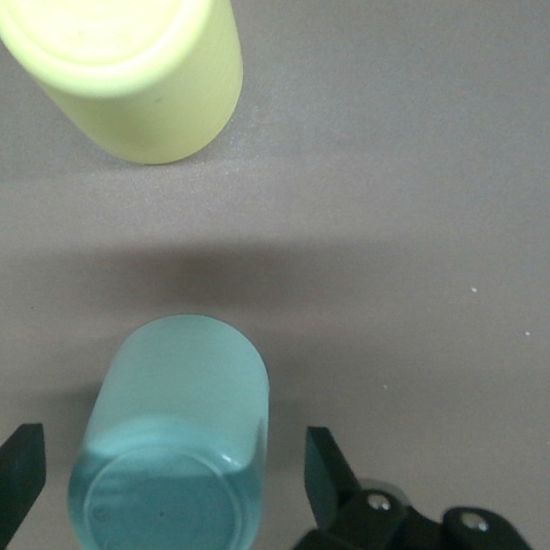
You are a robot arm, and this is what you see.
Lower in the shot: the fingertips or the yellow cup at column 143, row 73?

the fingertips

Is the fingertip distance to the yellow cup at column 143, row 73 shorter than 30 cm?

yes

